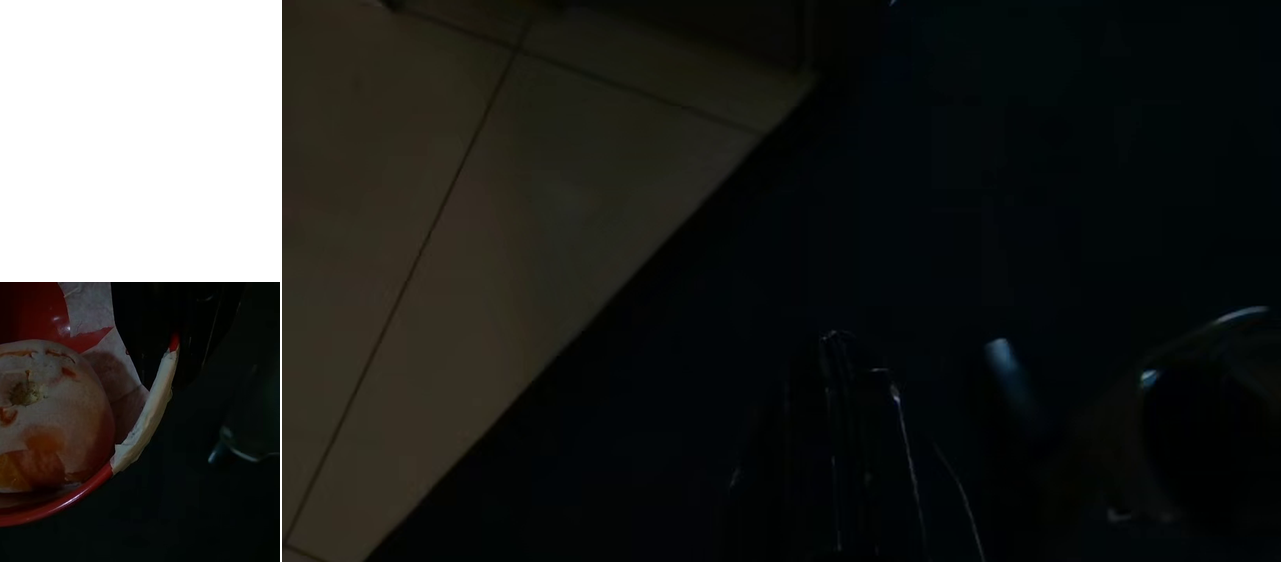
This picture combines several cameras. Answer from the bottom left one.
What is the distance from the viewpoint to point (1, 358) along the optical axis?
4.17 inches

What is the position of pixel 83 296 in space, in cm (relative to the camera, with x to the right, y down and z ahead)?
(-2.7, -6.1, 13.4)

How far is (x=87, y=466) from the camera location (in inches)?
3.78

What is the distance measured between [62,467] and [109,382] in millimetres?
49

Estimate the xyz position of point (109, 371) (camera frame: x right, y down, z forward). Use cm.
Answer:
(-1.4, -2.3, 12.9)

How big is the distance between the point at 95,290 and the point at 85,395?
0.060 m

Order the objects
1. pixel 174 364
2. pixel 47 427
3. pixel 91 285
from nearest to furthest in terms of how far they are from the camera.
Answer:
pixel 174 364
pixel 47 427
pixel 91 285

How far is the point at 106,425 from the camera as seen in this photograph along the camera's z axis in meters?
0.102

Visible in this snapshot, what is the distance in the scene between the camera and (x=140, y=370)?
0.260ft

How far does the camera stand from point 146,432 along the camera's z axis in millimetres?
72

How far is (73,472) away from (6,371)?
0.045 metres

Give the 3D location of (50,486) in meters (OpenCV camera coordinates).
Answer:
(-0.031, 0.022, 0.097)

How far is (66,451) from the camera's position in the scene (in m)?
0.095

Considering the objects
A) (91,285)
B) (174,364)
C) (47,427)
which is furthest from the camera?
(91,285)

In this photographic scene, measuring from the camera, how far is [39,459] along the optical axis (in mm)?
93

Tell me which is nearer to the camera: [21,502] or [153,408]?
[153,408]

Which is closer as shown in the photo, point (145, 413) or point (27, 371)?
point (145, 413)

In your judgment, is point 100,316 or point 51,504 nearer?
point 51,504

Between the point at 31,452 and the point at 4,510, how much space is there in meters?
0.022

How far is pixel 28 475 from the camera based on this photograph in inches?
3.74

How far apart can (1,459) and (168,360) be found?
0.066m

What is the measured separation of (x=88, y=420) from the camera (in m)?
0.098
